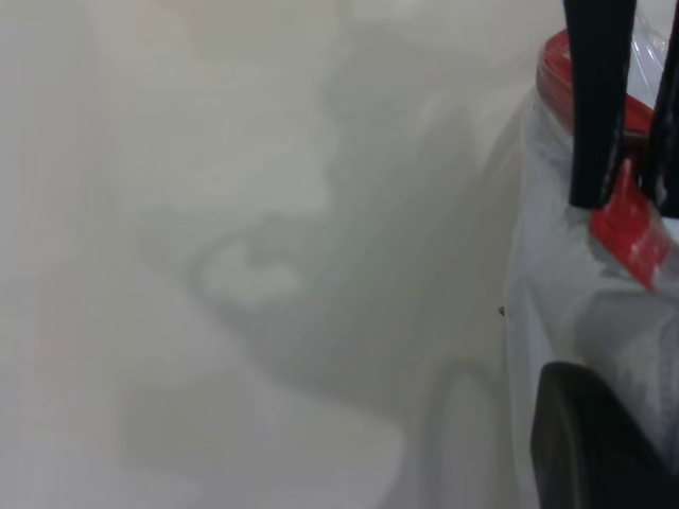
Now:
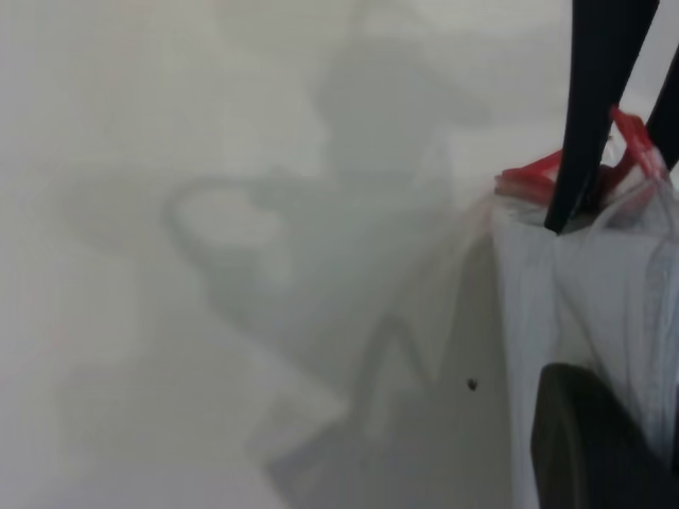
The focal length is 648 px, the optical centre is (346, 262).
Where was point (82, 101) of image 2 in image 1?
[56, 135]
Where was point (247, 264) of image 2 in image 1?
[248, 250]
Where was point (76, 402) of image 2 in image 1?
[115, 421]
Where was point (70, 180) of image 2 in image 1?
[62, 214]
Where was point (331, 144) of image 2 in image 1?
[305, 111]
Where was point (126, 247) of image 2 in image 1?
[129, 264]
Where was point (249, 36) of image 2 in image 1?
[201, 27]
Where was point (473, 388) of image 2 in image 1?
[503, 316]
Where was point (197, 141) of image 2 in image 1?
[174, 144]
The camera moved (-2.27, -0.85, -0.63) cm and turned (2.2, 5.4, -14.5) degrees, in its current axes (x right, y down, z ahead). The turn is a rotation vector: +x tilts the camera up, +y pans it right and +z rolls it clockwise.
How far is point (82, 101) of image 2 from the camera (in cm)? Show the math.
Same point in image 1: (56, 135)
Lens distortion: small
Without the rotation = (56, 135) rotated by (-2.2, -5.4, 14.5) degrees = (23, 77)
Shift in x = 23 − 82 = -59 px
Pixels from centre = 23 − 346 = -323 px
Depth = (focal length × move right − pixels from centre × move ahead) / shift = (648 × (-2.27) − (-323) × (-0.63)) / (-59) = (-1470.96 − 203.49) / (-59) = -1674.45 / (-59) = 28.4 cm
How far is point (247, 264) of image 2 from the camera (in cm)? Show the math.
Same point in image 1: (248, 250)
Lens distortion: small
Without the rotation = (248, 250) rotated by (-2.2, -5.4, 14.5) degrees = (188, 242)
Shift in x = 188 − 247 = -59 px
Pixels from centre = 188 − 346 = -158 px
Depth = (focal length × move right − pixels from centre × move ahead) / shift = (648 × (-2.27) − (-158) × (-0.63)) / (-59) = (-1470.96 − 99.54) / (-59) = -1570.5 / (-59) = 26.6 cm
